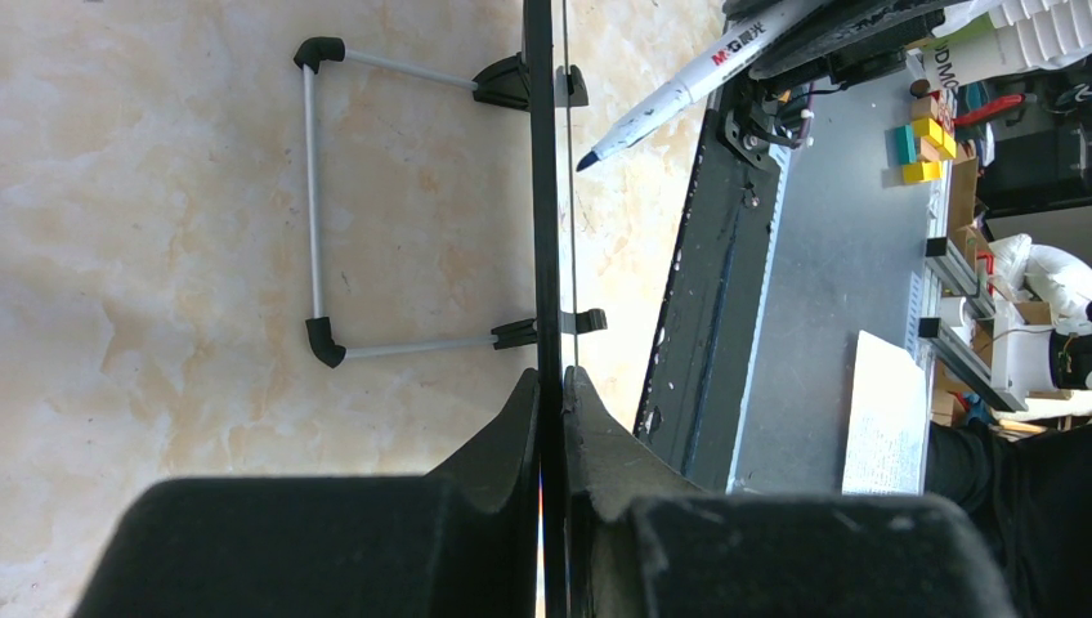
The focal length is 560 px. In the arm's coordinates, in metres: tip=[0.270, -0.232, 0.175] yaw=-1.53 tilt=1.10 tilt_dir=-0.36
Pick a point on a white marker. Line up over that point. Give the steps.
White marker: at (756, 31)
Going straight down, the gripper lands at: (360, 372)
Gap right in the image ≈ 0.033 m
Gap up in the image ≈ 0.090 m
Image right, in the arm's axes = (cos(yaw), sin(yaw)) = (cos(-1.53), sin(-1.53)) = (0.041, -0.999)
Image up, in the arm's axes = (-sin(yaw), cos(yaw)) = (0.999, 0.041)
Move = gap right × image right + gap up × image up = 0.033 × (0.041, -0.999) + 0.090 × (0.999, 0.041) = (0.091, -0.029) m
New position = tip + move = (0.270, -0.232) + (0.091, -0.029) = (0.361, -0.261) m
Distance to move = √(0.091² + (-0.029)²) = 0.096 m
Already lined up (within 0.02 m)? 0.096 ≥ 0.02, so no
